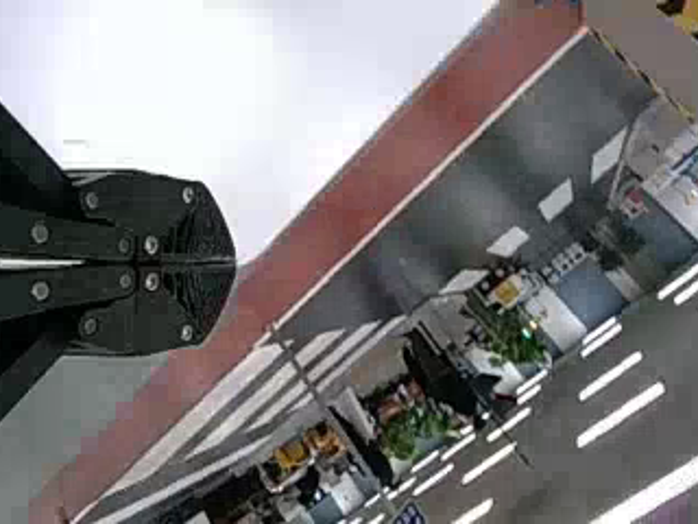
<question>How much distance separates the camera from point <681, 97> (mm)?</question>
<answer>2234 mm</answer>
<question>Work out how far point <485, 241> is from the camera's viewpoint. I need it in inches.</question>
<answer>234.6 in</answer>
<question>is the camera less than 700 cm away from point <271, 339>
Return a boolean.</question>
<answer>true</answer>
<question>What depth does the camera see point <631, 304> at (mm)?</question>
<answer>12799 mm</answer>
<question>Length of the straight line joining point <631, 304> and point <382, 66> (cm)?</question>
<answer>1475.3 cm</answer>
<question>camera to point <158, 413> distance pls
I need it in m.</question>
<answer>3.578 m</answer>
